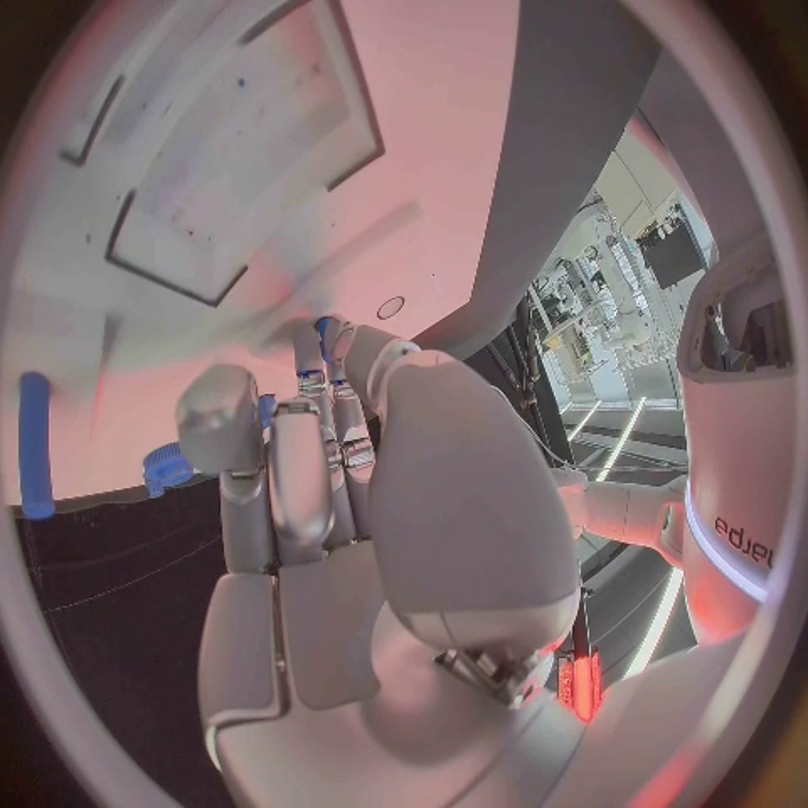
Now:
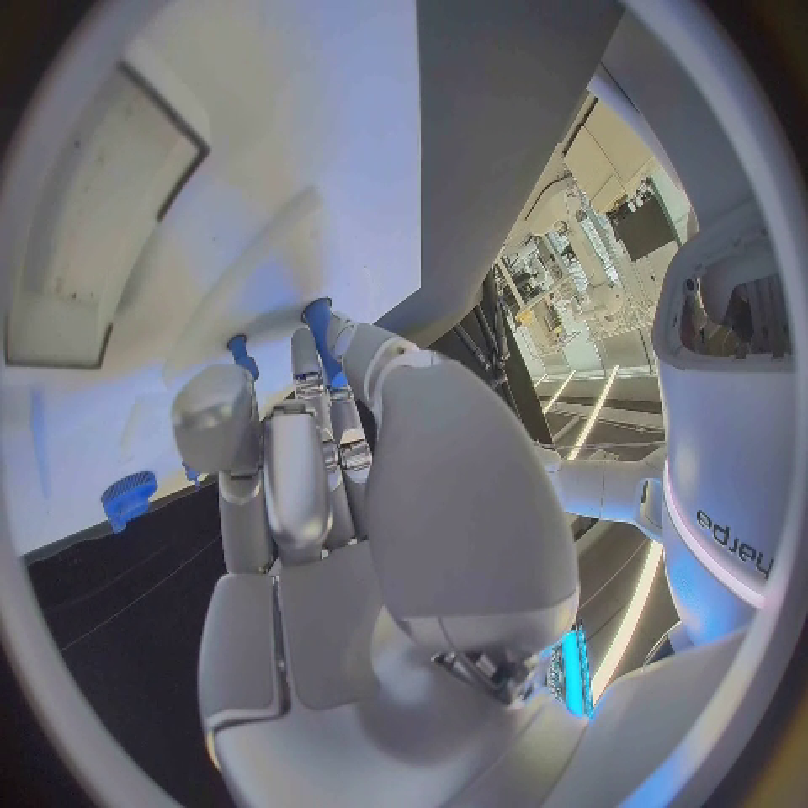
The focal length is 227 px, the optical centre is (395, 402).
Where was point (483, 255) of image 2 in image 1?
[527, 273]
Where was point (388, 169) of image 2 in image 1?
[468, 196]
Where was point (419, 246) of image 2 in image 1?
[476, 263]
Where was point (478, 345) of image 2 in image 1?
[509, 365]
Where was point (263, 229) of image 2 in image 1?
[372, 227]
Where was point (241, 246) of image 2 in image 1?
[353, 237]
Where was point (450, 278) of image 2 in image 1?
[493, 296]
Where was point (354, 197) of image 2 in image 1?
[440, 215]
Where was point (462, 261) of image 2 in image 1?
[506, 281]
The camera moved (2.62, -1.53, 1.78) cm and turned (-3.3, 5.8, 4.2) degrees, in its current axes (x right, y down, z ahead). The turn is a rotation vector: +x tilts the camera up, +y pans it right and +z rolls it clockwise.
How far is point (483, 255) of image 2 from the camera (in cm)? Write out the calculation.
Same point in image 1: (527, 273)
Lens distortion: too large to triangulate
Depth by eye ≈ 26.0 cm
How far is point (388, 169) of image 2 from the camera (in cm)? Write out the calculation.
Same point in image 1: (468, 196)
Lens distortion: too large to triangulate
Depth by eye ≈ 8.2 cm
